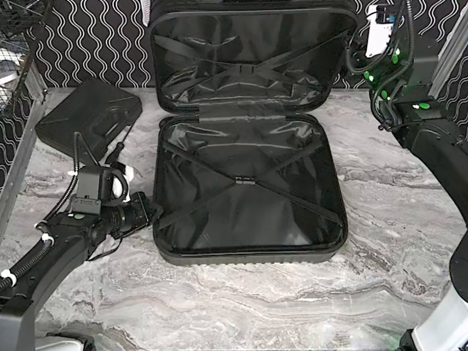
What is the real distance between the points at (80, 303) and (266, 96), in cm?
64.2
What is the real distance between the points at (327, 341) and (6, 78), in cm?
80.6
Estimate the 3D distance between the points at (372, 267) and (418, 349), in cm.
24.6
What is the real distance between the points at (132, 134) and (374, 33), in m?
0.669
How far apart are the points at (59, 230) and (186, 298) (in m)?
0.358
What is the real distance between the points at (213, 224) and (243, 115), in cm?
28.3
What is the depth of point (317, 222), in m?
0.939
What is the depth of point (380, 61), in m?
0.726
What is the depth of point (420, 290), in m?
0.862
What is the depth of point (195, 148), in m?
1.065
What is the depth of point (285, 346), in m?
0.799
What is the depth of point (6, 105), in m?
0.802
